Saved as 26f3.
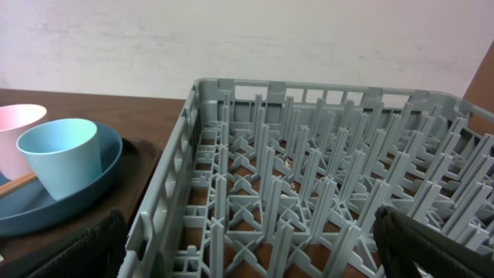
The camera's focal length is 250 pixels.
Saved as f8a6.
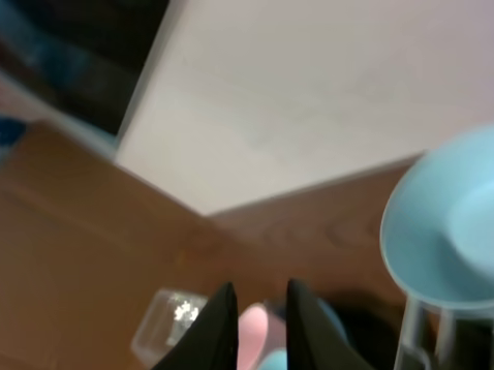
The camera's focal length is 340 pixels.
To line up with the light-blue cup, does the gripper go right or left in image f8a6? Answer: Right
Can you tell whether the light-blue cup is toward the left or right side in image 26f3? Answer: Left
